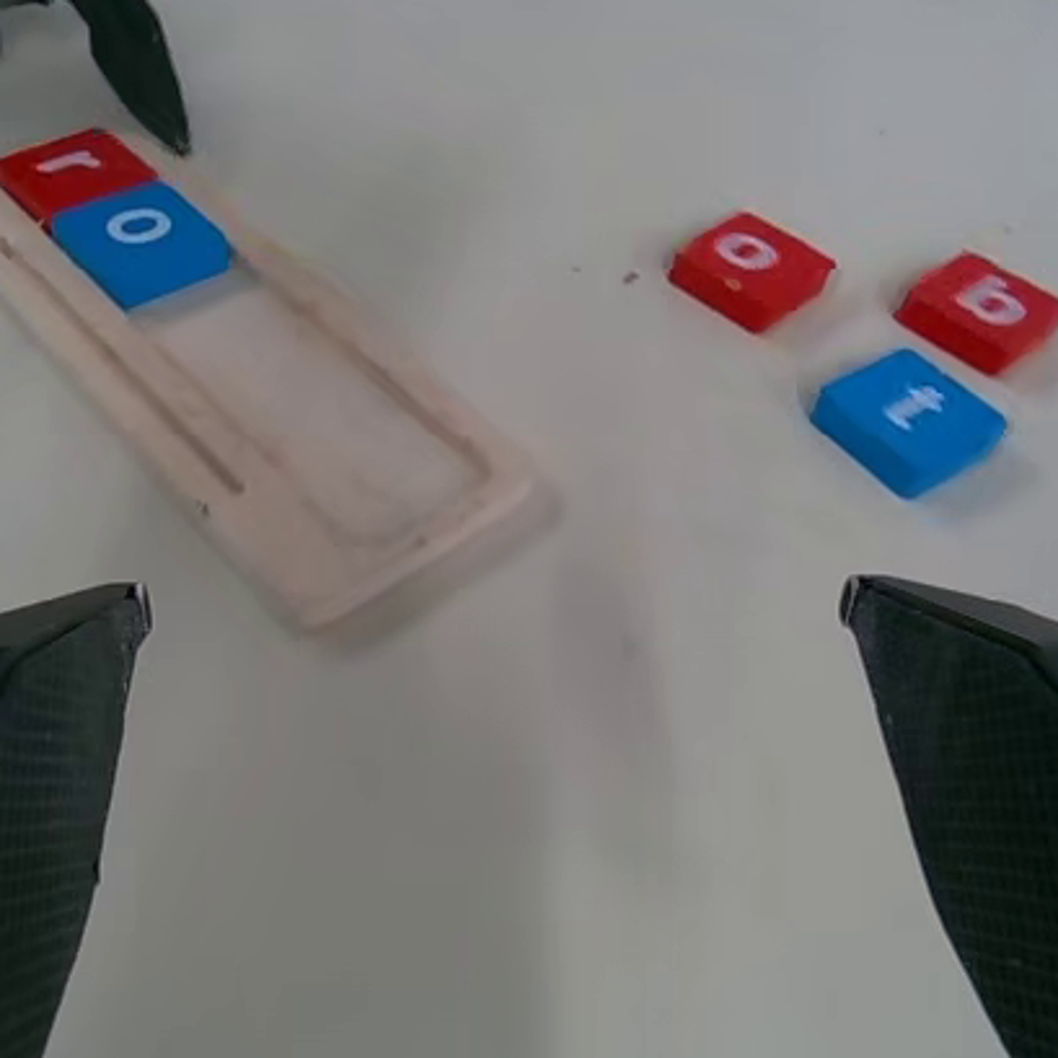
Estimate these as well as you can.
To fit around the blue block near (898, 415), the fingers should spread 3.3 cm.
